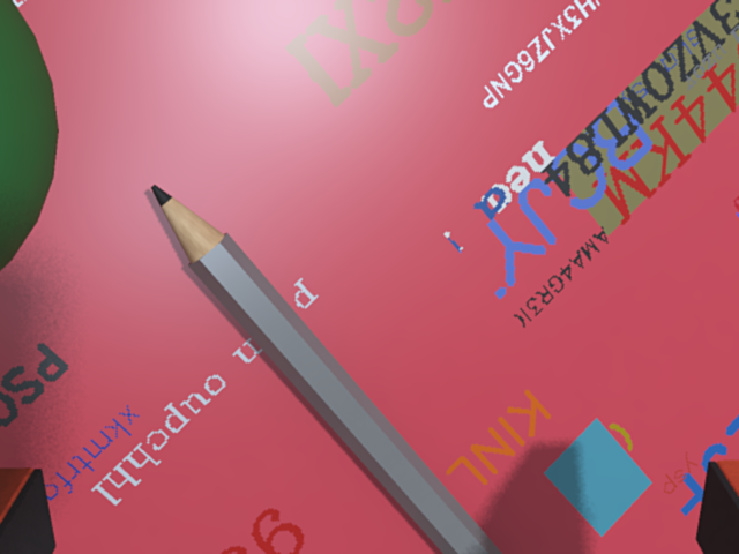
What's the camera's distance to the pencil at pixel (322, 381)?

~150 mm

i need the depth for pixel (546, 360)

~170 mm

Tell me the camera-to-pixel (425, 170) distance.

~158 mm

